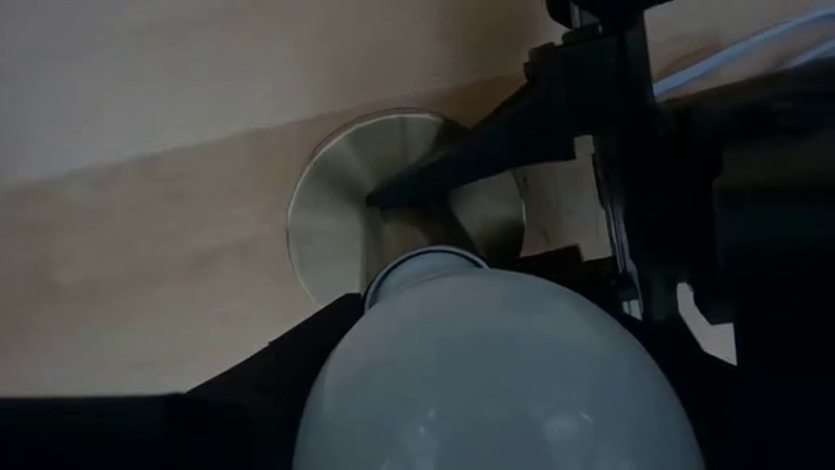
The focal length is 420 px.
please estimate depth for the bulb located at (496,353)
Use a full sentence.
The depth at the bulb located at (496,353) is 2.3 in.
